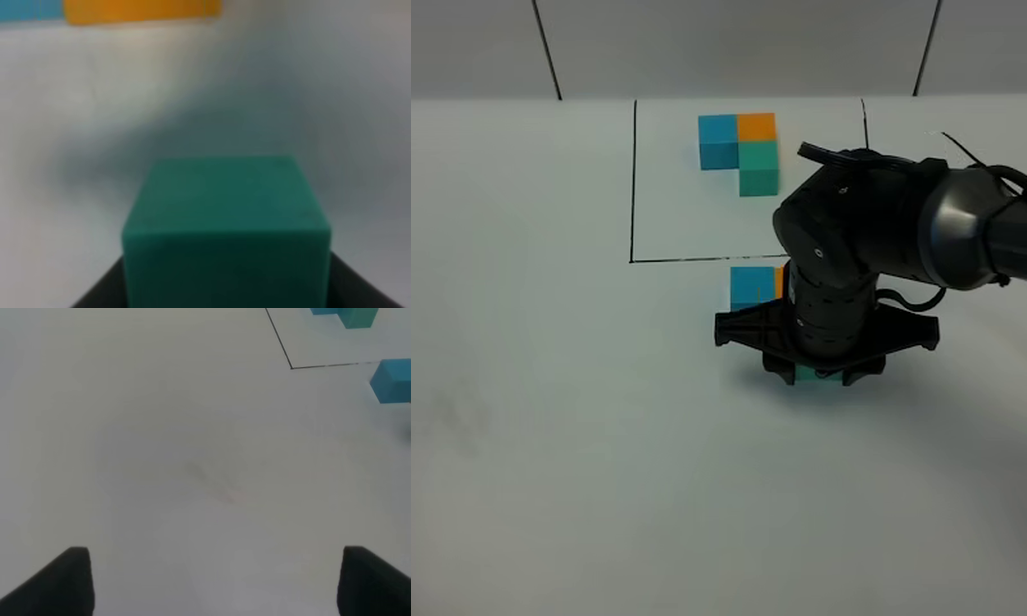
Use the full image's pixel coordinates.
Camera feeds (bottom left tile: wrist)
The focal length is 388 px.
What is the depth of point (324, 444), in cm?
46.0
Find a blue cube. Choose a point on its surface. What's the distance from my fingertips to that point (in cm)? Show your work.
Where the fingertips would meet: pixel (219, 559), depth ≈ 12.4 cm
Blue cube: pixel (393, 380), depth ≈ 48.4 cm
Forward = object depth - fingertip depth = 48.4 - 12.4 = 36.0 cm
Right of the fingertips ≈ 22.3 cm
Down from the fingertips ≈ -13.3 cm
Total distance = √(forward² + right² + down²) = √(36.0² + 22.3² + (-13.3)²) = 44.4 cm
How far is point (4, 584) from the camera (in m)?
0.33
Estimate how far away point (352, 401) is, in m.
0.51
